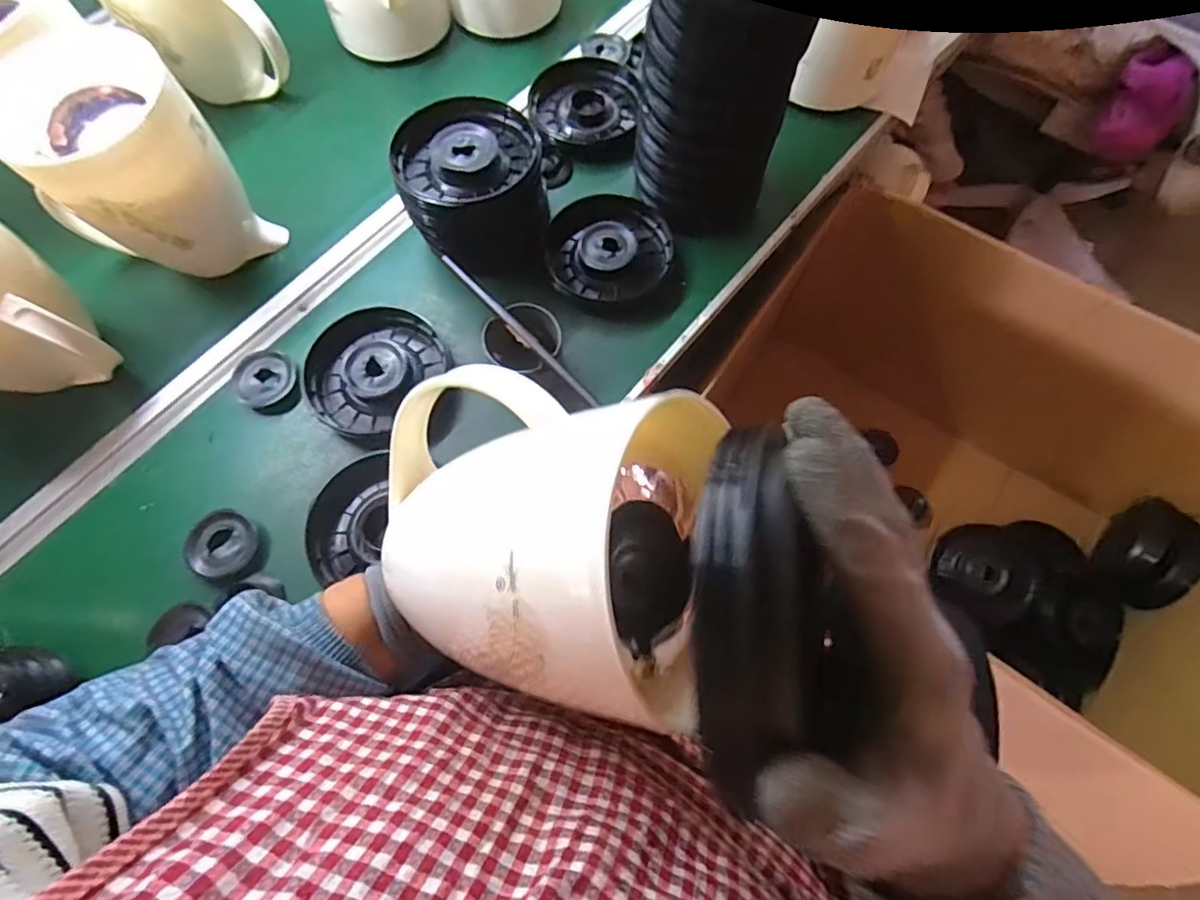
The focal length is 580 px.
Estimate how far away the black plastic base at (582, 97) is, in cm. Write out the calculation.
Endpoints: (527, 103), (639, 103)
Real size ~ 13.6 cm
Size in pixels = 639 - 527 = 112 px
Distance = focal length * real size / size in pixels = 580 * 13.6 / 112 = 70.4 cm
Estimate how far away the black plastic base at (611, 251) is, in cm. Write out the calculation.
Endpoints: (545, 251), (676, 251)
Real size ~ 14.2 cm
Size in pixels = 676 - 545 = 131 px
Distance = focal length * real size / size in pixels = 580 * 14.2 / 131 = 62.9 cm
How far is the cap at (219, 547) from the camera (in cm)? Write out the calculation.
Endpoints: (183, 547), (264, 547)
Real size ~ 7.3 cm
Size in pixels = 264 - 183 = 81 px
Distance = focal length * real size / size in pixels = 580 * 7.3 / 81 = 52.3 cm
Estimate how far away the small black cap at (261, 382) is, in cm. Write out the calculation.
Endpoints: (230, 382), (299, 382)
Real size ~ 6.8 cm
Size in pixels = 299 - 230 = 69 px
Distance = focal length * real size / size in pixels = 580 * 6.8 / 69 = 57.2 cm
